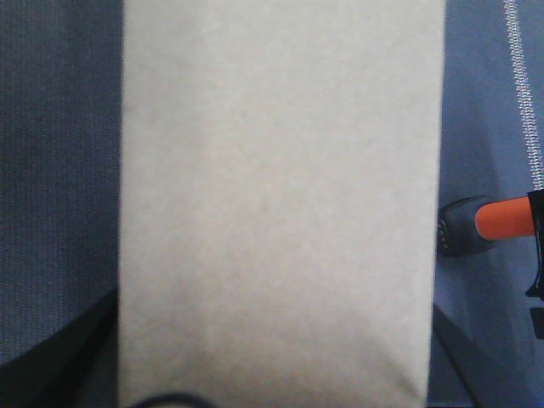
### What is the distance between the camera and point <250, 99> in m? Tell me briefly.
Point <250, 99> appears at a camera distance of 0.070 m.

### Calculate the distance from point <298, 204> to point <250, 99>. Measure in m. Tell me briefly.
Measured in 3D, the distance from point <298, 204> to point <250, 99> is 0.019 m.

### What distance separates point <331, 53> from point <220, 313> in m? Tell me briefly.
The direct distance between point <331, 53> and point <220, 313> works out to 0.047 m.

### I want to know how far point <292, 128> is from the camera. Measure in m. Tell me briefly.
The camera is separated from point <292, 128> by 0.070 m.

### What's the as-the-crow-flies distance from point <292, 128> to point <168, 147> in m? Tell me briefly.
A string stretched from point <292, 128> to point <168, 147> would measure 0.021 m.

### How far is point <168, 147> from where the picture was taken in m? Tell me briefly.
Point <168, 147> has a depth from the camera of 0.070 m.

